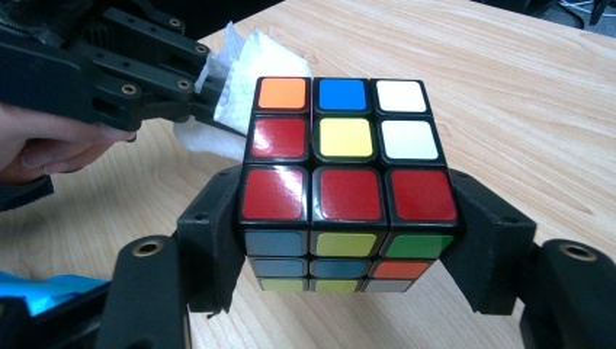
To grasp the small multicoloured cube, the gripper must open about 1.9 inches.
The small multicoloured cube has a depth from the camera of 2.7 inches.
